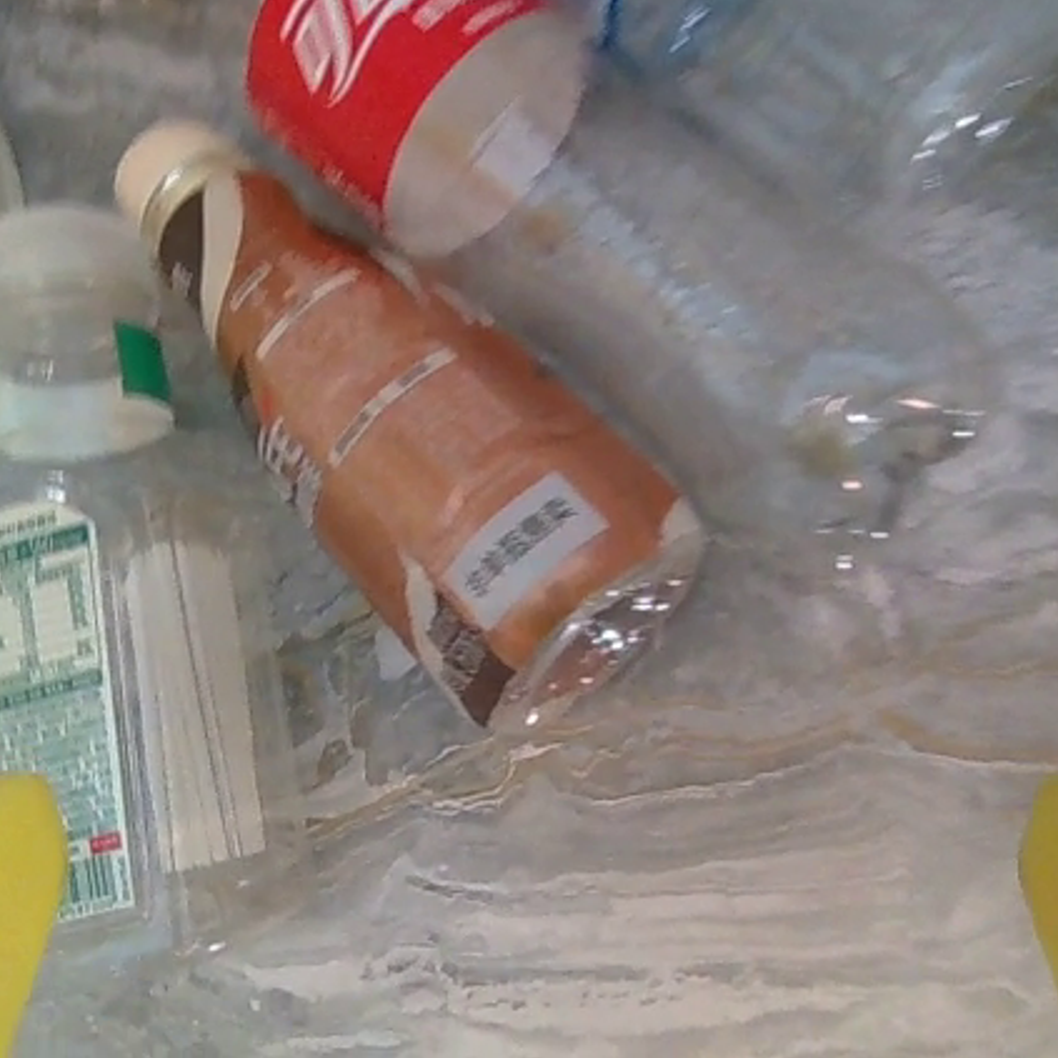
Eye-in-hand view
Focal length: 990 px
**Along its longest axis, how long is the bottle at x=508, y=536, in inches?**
about 6.6 in

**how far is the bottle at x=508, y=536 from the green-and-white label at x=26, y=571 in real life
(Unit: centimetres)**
about 9.5 cm

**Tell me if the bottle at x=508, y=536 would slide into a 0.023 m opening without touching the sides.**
no

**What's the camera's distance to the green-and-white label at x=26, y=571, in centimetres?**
about 18.6 cm

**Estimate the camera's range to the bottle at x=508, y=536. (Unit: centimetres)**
about 16.6 cm

